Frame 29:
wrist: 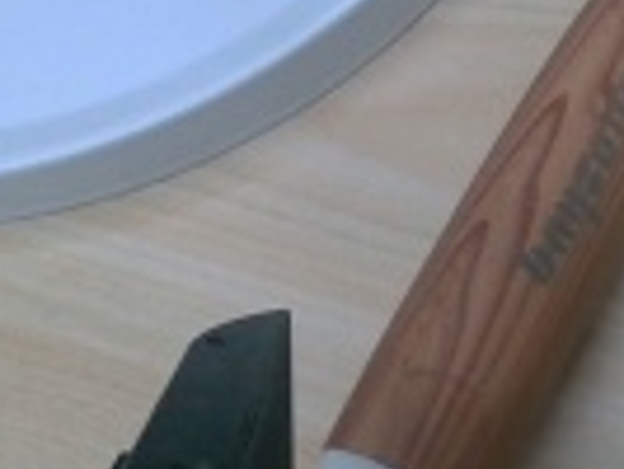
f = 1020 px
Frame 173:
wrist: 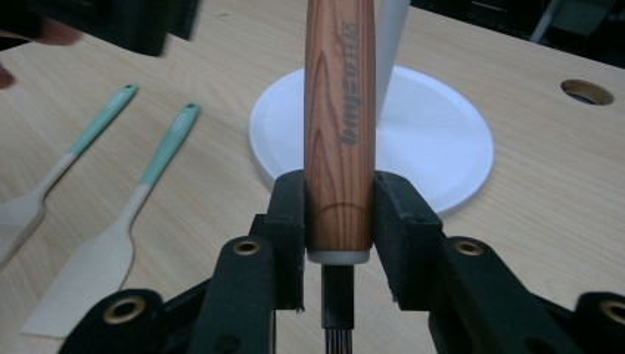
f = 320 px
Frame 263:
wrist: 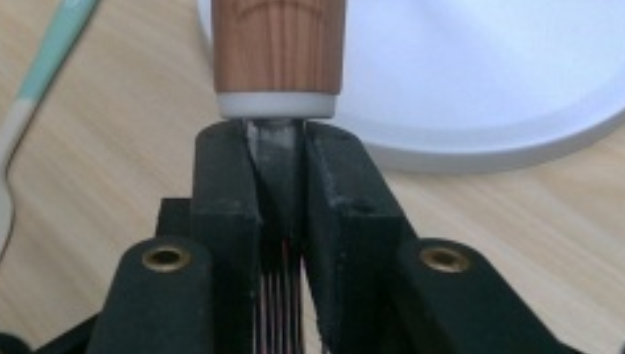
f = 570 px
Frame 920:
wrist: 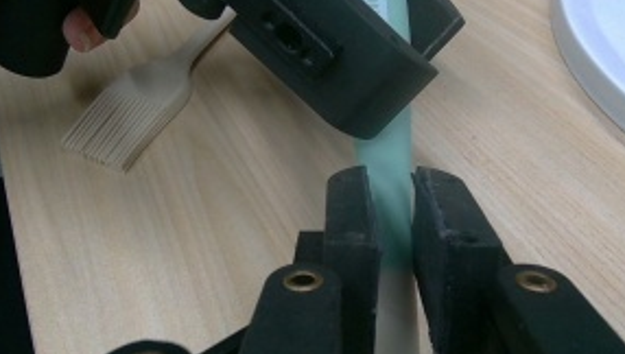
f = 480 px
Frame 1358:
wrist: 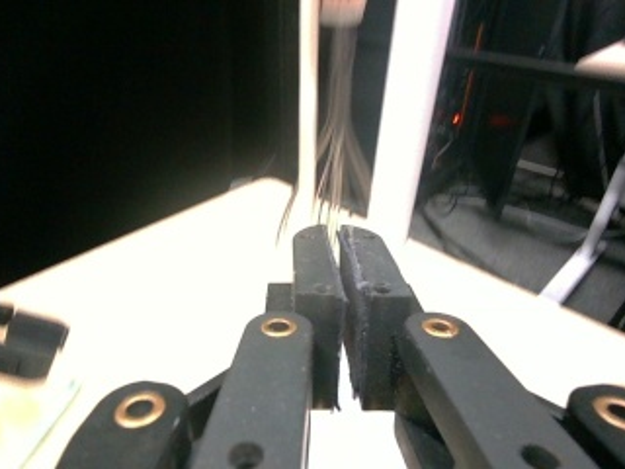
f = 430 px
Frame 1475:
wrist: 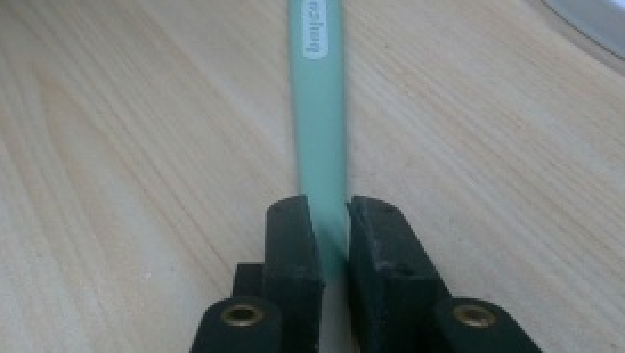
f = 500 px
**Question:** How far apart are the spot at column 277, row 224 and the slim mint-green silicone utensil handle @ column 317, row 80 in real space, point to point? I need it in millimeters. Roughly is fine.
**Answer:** 57 millimeters.

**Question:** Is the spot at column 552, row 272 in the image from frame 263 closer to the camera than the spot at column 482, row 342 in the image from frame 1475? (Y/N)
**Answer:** N.

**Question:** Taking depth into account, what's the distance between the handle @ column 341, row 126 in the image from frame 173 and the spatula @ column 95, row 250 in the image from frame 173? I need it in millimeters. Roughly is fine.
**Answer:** 203 millimeters.

